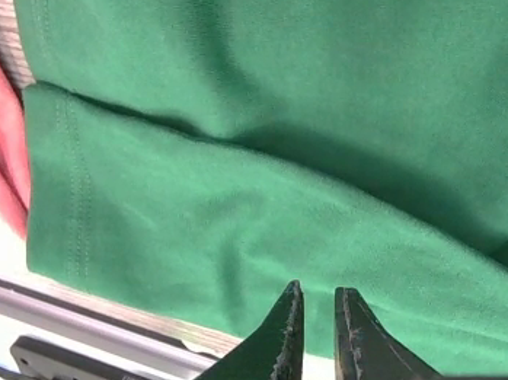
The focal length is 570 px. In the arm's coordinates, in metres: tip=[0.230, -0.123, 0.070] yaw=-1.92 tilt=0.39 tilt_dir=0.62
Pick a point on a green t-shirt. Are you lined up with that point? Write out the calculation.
Green t-shirt: at (450, 95)
Going straight down, the gripper lands at: (367, 204)
Offset right in the image ≈ 0.021 m
Offset up in the image ≈ 0.036 m
Image right, in the arm's axes = (cos(yaw), sin(yaw)) = (cos(-1.92), sin(-1.92)) = (-0.342, -0.940)
Image up, in the arm's axes = (-sin(yaw), cos(yaw)) = (0.940, -0.342)
Move = offset right × image right + offset up × image up = 0.021 × (-0.342, -0.940) + 0.036 × (0.940, -0.342) = (0.027, -0.032) m
Goal = tip + move = (0.230, -0.123) + (0.027, -0.032) = (0.257, -0.155) m
Distance to move = √(0.027² + (-0.032)²) = 0.042 m
Lined up (within 0.02 m)? 0.042 ≥ 0.02, so no
